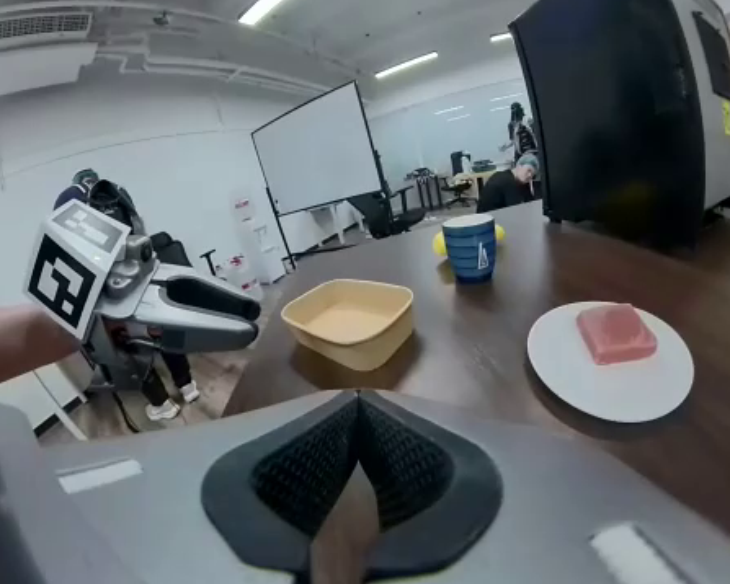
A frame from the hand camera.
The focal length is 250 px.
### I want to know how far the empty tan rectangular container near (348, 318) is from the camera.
0.36 m.

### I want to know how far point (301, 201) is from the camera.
2.23 m.

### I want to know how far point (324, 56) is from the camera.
3.12 m.

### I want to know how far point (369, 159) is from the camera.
1.77 m.

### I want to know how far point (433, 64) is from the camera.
3.54 m.

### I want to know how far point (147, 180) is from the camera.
1.92 m.

